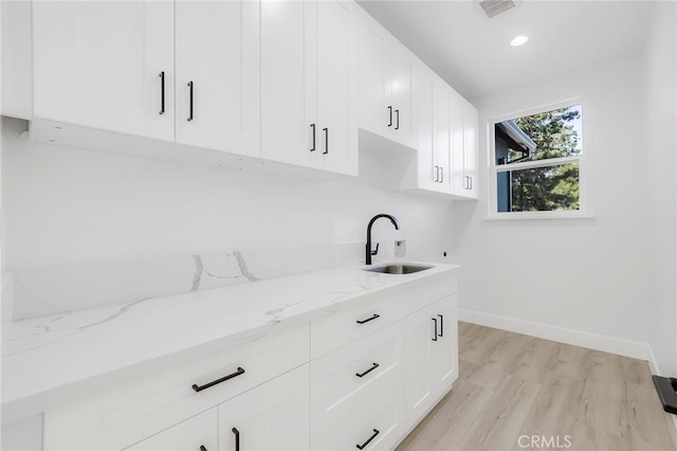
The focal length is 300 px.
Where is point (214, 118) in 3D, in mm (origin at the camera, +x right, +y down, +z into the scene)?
(-469, -405, 1113)

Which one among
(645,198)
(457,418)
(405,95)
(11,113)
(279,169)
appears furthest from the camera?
(645,198)

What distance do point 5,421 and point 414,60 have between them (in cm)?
268

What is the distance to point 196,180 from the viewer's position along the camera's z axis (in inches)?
54.5

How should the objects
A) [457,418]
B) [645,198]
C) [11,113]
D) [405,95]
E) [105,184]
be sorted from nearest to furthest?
[11,113], [105,184], [457,418], [405,95], [645,198]

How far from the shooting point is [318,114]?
151 centimetres

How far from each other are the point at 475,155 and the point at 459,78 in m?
0.85

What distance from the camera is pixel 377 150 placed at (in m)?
2.35

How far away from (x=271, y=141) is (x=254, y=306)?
70cm

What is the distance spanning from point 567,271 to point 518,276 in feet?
1.46

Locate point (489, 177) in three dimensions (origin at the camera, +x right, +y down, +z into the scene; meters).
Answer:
(1.81, -0.58, 3.54)

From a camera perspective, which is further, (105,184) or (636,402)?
(636,402)

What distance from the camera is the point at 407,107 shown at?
2.21 metres

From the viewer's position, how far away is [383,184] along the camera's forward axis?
99.8 inches

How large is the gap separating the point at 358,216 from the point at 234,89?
1.35 m

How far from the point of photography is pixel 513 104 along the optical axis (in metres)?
3.38

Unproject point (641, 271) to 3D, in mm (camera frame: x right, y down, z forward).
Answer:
(2742, 416, 2672)

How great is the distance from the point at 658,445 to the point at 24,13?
10.6 feet

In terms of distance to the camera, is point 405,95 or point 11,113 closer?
point 11,113

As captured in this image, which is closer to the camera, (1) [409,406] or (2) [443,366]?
(1) [409,406]

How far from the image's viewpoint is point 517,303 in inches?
131

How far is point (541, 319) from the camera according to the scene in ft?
10.4

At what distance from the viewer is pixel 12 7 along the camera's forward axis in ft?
2.46
